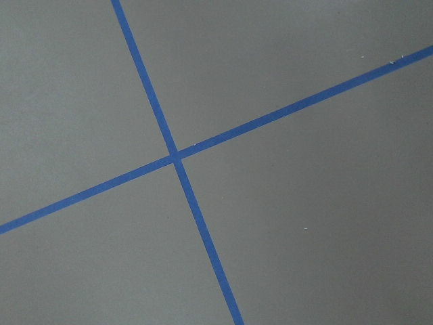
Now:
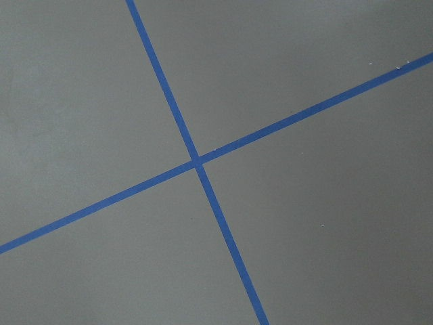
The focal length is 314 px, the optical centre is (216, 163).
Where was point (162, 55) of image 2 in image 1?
[141, 40]
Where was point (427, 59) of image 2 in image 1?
[423, 54]
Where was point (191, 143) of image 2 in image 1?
[170, 136]
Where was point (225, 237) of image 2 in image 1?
[203, 238]
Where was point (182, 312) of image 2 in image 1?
[155, 315]
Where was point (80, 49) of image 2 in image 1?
[53, 31]
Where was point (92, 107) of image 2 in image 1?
[64, 95]
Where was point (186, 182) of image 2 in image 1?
[163, 178]
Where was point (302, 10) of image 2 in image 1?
out of view
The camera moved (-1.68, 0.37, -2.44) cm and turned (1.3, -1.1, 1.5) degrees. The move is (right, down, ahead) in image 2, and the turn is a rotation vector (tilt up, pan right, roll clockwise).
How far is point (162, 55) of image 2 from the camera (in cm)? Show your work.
In image 1: (141, 40)
Lens distortion: small
Without the rotation = (141, 40) rotated by (-1.3, 1.1, -1.5) degrees = (145, 51)
Shift in x = 145 − 162 = -17 px
Pixels from centre = 145 − 216 = -71 px
Depth = (focal length × move right − pixels from centre × move ahead) / shift = (314 × (-1.68) − (-71) × (-2.44)) / (-17) = (-527.52 − 173.24) / (-17) = -700.76 / (-17) = 41.2 cm
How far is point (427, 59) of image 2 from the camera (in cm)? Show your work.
In image 1: (423, 54)
Lens distortion: small
Without the rotation = (423, 54) rotated by (-1.3, 1.1, -1.5) degrees = (427, 55)
Shift in y = 55 − 59 = -4 px, too small to triangulate
Estimated depth ≈ 37.2 cm
